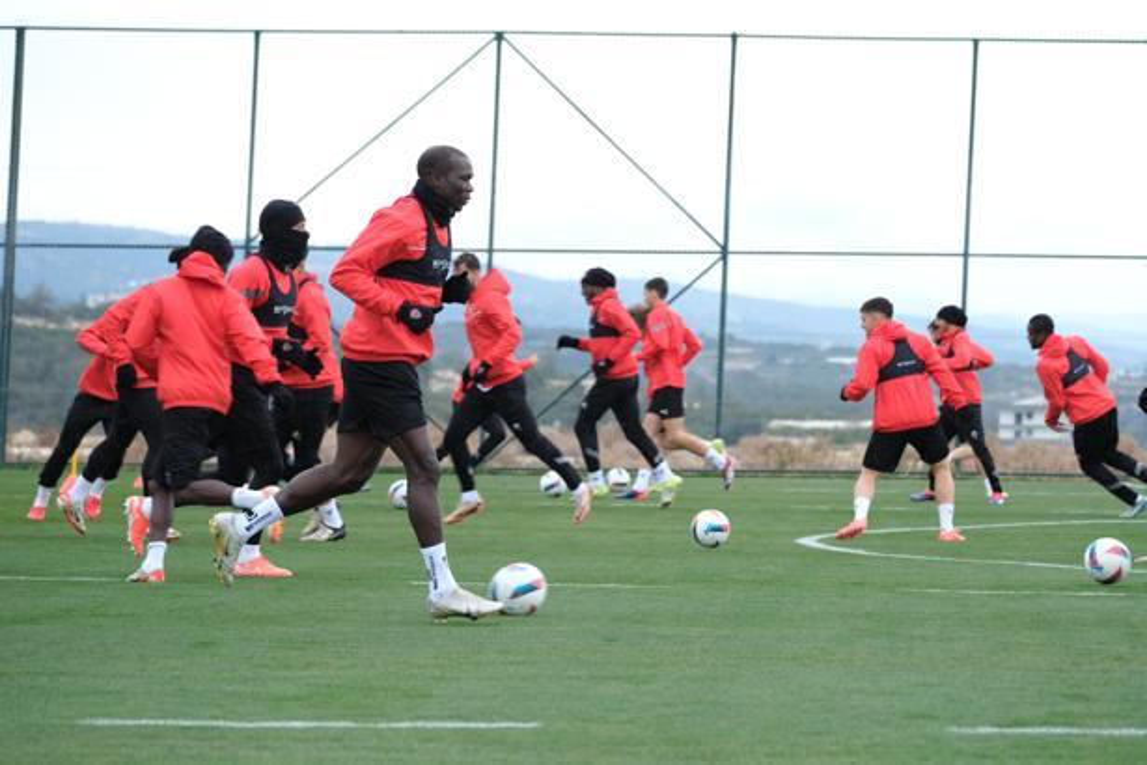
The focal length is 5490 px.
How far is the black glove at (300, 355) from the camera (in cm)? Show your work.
Edges: (271, 351), (321, 362)
Real size parallel to the image plane ≈ 25.1 cm
Apparent size = √((321 − 271)² + (362 − 351)²) = 51 px
Depth = focal length × real size ÷ apparent size = 5490 × 25.1 ÷ 51 = 2701.9 cm
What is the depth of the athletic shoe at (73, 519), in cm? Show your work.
Edges: (69, 497), (82, 536)
Real size parallel to the image plane ≈ 24.8 cm
Apparent size = √((82 − 69)² + (536 − 497)²) = 41 px
Depth = focal length × real size ÷ apparent size = 5490 × 24.8 ÷ 41 = 3320.8 cm
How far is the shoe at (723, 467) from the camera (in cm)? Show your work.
Edges: (715, 438), (729, 489)
Real size parallel to the image plane ≈ 44.0 cm
Apparent size = √((729 − 715)² + (489 − 438)²) = 53 px
Depth = focal length × real size ÷ apparent size = 5490 × 44.0 ÷ 53 = 4557.7 cm
